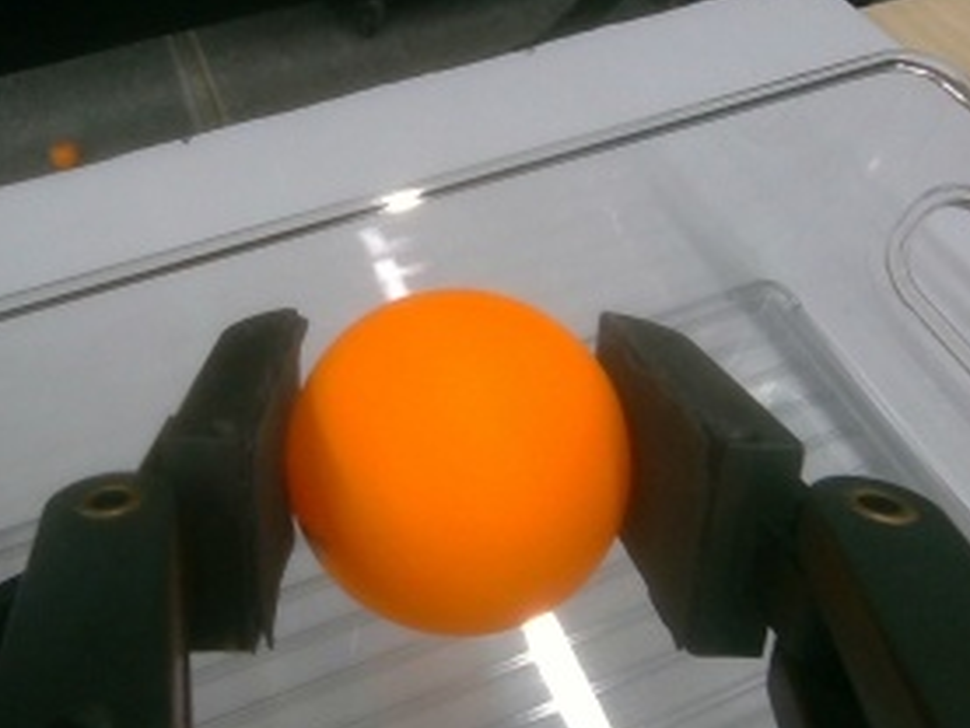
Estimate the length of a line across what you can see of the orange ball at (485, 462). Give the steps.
Physical size ≈ 3.7 cm
Opposite edges: (288, 462), (628, 462)
Size in pixels = 628 - 288 = 340 px
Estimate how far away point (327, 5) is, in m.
1.356
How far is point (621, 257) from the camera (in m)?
0.211
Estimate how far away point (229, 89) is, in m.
1.245
